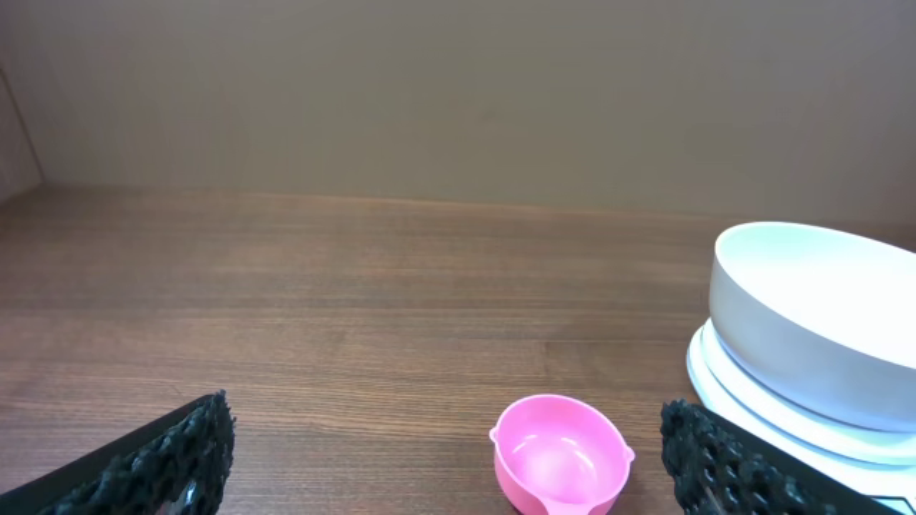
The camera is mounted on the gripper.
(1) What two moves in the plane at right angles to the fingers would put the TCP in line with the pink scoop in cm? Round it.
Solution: The move is 6 centimeters right and 16 centimeters down.
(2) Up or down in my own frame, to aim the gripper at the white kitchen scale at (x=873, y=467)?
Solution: To aim directly at the white kitchen scale at (x=873, y=467), the end effector must shift, in its own frame, down.
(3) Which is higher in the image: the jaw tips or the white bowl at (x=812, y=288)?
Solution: In the image, the white bowl at (x=812, y=288) appears higher than the jaw tips.
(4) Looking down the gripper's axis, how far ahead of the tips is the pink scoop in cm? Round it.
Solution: It's 13 centimeters.
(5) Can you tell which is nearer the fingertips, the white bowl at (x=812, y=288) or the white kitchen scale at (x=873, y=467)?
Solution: Closest is the white kitchen scale.
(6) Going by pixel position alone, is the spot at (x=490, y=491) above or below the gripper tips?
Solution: The spot at (x=490, y=491) appears below the gripper tips in the frame.
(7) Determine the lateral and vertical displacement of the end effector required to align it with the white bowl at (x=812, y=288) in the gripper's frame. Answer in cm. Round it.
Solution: To line the gripper up with the white bowl at (x=812, y=288) in its own frame, it should move 28 centimeters right and 11 centimeters down.
